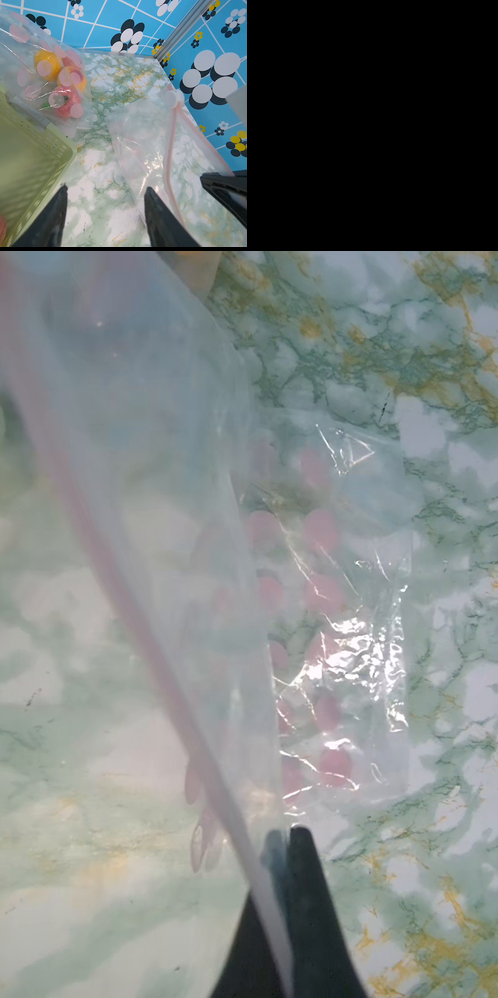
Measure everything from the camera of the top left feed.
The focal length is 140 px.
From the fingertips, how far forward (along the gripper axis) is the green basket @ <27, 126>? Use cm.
about 15.8 centimetres
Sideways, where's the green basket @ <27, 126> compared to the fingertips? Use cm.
14.0 centimetres to the left
